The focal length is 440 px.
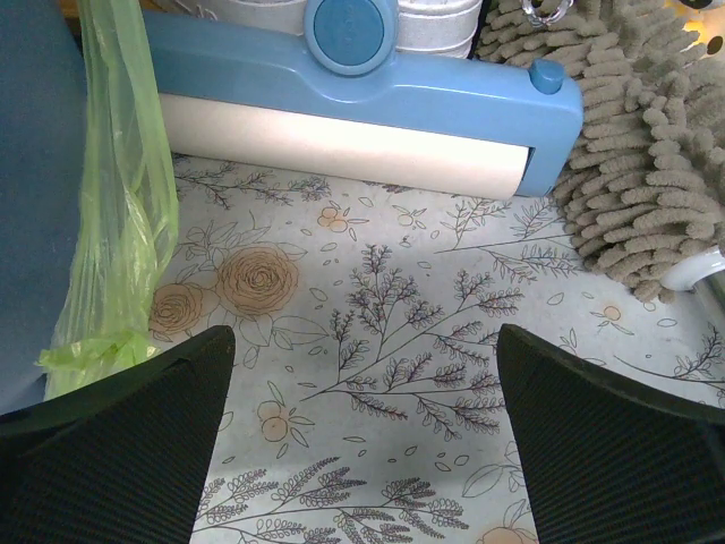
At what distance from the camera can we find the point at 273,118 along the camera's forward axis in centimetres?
21.9

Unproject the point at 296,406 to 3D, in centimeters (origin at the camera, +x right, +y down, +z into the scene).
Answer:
(-2.9, 5.5, 18.9)

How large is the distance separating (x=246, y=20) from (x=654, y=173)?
204mm

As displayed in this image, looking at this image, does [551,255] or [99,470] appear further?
[551,255]

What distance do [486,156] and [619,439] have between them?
16.8 cm

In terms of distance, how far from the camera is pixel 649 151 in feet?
0.647

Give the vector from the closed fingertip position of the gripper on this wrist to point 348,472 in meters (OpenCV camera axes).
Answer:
(-0.006, 0.060, 0.029)

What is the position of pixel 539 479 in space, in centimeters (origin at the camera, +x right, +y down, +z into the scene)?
(4.5, 5.2, 11.3)

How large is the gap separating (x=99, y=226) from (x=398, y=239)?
140mm

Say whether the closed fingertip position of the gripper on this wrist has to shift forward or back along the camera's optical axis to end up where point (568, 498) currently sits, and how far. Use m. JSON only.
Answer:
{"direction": "back", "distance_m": 0.052}

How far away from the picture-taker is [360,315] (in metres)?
0.213

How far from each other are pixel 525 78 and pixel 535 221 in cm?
7.9

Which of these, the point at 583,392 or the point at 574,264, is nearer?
the point at 583,392

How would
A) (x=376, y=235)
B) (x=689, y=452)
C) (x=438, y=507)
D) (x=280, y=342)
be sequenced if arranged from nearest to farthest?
(x=689, y=452) → (x=438, y=507) → (x=280, y=342) → (x=376, y=235)

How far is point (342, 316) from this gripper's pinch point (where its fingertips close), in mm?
63

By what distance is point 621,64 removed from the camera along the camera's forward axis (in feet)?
0.743

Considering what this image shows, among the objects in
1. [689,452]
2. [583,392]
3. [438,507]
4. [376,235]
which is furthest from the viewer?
[376,235]

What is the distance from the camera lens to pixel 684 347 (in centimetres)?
21.7

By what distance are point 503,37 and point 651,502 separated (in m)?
0.282

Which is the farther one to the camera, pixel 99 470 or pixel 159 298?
pixel 159 298

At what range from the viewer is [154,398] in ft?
0.307

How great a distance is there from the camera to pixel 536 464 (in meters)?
0.115

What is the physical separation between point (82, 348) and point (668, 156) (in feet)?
0.794

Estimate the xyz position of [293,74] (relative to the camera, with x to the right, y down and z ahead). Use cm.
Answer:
(-3.2, -9.4, 20.1)

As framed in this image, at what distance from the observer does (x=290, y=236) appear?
23.1cm

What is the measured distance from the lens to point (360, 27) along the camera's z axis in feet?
0.605

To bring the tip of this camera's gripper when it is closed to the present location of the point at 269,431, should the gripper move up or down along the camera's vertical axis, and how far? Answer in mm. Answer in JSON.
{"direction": "down", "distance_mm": 45}
